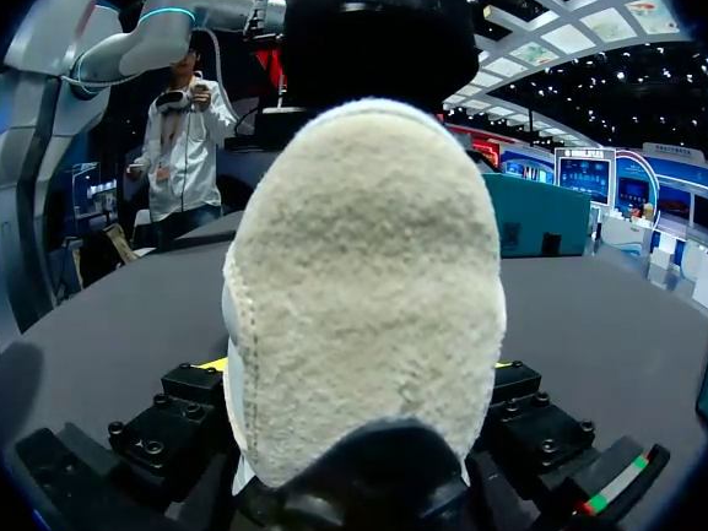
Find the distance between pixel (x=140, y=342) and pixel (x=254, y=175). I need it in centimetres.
around 256.7 cm
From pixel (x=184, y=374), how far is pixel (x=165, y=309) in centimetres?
around 18.6 cm
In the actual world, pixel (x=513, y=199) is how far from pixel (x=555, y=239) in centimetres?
around 14.8 cm
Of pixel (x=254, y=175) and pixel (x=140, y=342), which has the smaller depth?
pixel (x=140, y=342)
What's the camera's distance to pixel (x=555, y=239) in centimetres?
around 39.7 cm
